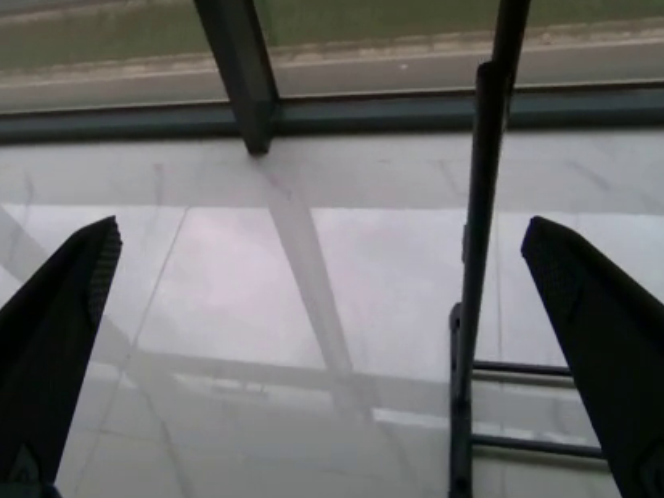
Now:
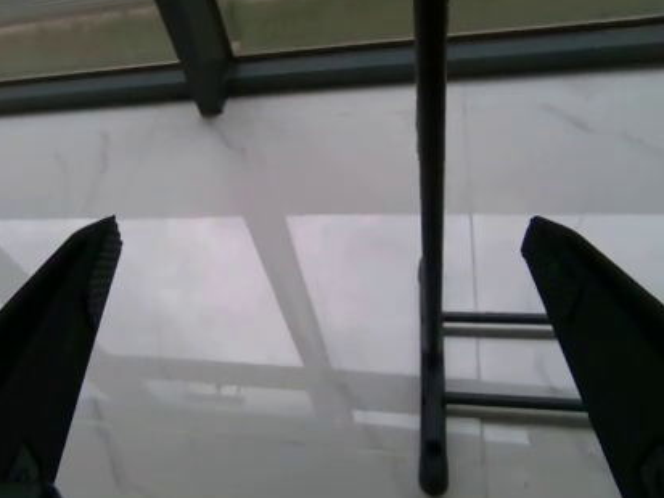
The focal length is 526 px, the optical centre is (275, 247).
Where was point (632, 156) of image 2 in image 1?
[648, 217]
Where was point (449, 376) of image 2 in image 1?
[475, 419]
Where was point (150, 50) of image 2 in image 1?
[201, 88]
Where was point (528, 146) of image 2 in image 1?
[552, 202]
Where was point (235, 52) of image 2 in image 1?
[281, 93]
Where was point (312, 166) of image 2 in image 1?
[354, 210]
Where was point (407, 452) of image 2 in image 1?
[439, 484]
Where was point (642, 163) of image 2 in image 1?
[657, 224]
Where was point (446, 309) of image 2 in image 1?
[476, 358]
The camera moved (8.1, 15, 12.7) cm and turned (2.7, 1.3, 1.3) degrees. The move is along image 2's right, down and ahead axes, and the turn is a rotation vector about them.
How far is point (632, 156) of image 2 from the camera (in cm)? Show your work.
Same point in image 1: (648, 217)
Lens distortion: small
With the camera's turn undone = (648, 217) rotated by (-2.7, -1.3, -1.3) degrees = (629, 234)
Parallax in y = 234 − 156 = 78 px
Pixels from centre = 234 − 247 = -13 px
Depth = (focal length × move down − pixels from centre × move ahead) / parallax = (526 × 15 − (-13) × 12.7) / 78 = (7890 − (-165.1)) / 78 = 8055.1 / 78 = 103.3 cm
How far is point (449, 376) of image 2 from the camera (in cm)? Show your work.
Same point in image 1: (475, 419)
Lens distortion: small
With the camera's turn undone = (475, 419) rotated by (-2.7, -1.3, -1.3) degrees = (469, 441)
Parallax in y = 441 − 376 = 65 px
Pixels from centre = 441 − 247 = 194 px
Depth = (focal length × move down − pixels from centre × move ahead) / parallax = (526 × 15 − 194 × 12.7) / 65 = (7890 − 2463.8) / 65 = 5426.2 / 65 = 83.5 cm
